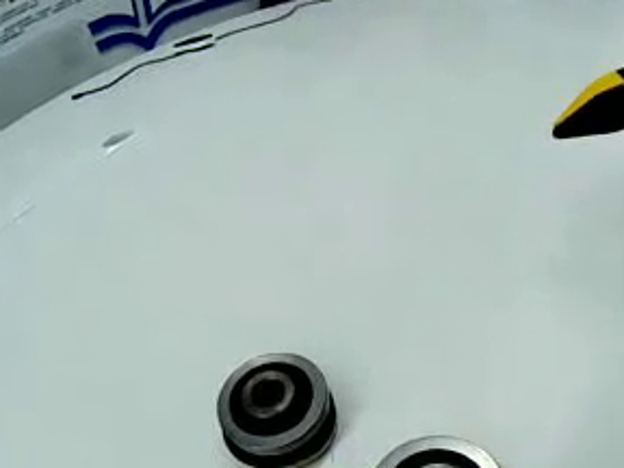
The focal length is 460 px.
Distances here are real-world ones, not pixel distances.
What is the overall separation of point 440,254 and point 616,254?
3.65 inches

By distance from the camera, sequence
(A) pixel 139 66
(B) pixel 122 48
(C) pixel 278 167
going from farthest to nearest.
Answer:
(B) pixel 122 48 → (A) pixel 139 66 → (C) pixel 278 167

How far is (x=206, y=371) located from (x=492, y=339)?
0.413ft

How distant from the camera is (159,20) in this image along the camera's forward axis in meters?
2.110

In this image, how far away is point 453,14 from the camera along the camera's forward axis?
0.762 meters

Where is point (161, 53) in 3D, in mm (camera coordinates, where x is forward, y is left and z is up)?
(934, 353, 395)

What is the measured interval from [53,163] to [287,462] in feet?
1.648

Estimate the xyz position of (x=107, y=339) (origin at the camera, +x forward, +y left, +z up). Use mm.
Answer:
(229, 114, -53)

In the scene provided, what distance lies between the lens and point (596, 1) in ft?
2.874

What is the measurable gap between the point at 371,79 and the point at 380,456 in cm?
41.5

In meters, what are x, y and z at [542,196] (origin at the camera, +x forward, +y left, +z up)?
(0.249, -0.136, 0.024)

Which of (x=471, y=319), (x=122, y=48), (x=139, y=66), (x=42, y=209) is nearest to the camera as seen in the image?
(x=471, y=319)

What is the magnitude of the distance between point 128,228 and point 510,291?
260mm

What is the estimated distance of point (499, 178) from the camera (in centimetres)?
27.3

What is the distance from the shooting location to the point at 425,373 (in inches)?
6.71

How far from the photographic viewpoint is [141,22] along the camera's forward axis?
2042 mm

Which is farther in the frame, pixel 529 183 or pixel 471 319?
pixel 529 183

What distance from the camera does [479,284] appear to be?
0.202m

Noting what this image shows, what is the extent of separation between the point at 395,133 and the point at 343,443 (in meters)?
0.257

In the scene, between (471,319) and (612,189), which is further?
(612,189)

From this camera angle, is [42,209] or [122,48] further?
[122,48]

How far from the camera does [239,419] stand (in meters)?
0.151

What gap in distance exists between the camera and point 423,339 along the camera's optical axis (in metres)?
0.184
